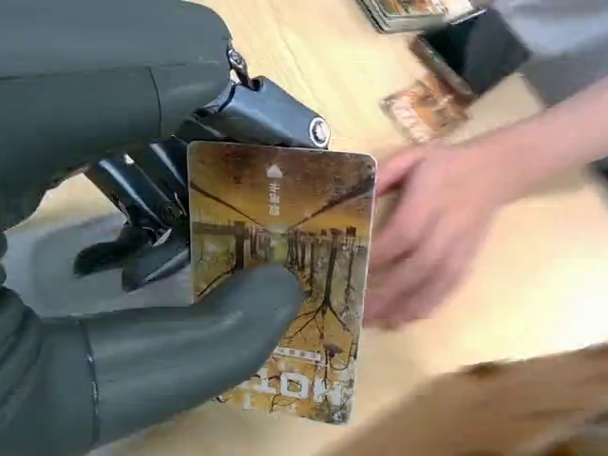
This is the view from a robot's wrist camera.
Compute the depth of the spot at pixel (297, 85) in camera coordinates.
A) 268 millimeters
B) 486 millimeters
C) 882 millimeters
A)

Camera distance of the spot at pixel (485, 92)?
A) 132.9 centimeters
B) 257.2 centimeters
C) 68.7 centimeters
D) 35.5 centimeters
D)

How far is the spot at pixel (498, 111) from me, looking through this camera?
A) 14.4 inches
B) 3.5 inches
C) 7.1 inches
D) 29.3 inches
A)

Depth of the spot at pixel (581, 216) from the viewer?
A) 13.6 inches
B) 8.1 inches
A)

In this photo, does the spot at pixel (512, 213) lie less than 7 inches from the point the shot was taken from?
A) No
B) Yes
A)

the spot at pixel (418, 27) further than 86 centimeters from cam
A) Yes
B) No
B)

